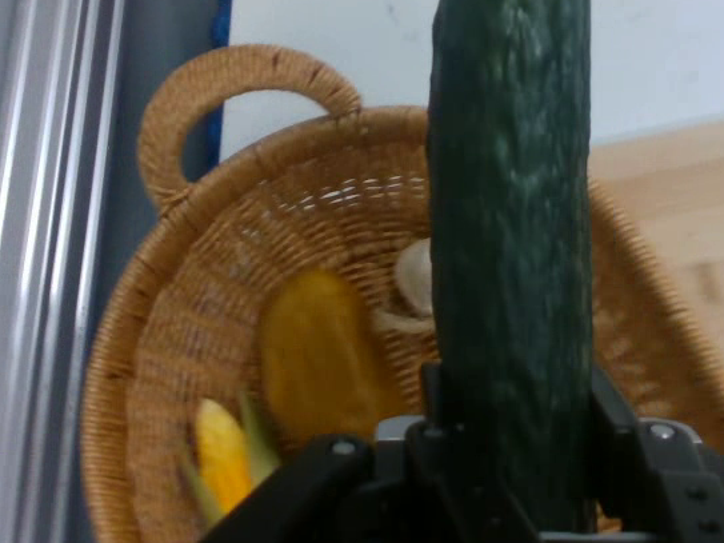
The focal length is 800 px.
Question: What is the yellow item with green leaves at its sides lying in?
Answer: A woven basket

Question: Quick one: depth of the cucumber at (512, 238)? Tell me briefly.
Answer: The camera is separated from the cucumber at (512, 238) by 144 mm.

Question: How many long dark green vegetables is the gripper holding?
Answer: One

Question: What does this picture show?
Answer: A black gripper holds a cucumber above a brown wicker basket that has a few other food-like items in it.

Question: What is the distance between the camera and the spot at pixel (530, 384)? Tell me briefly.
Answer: The spot at pixel (530, 384) has a depth from the camera of 146 mm.

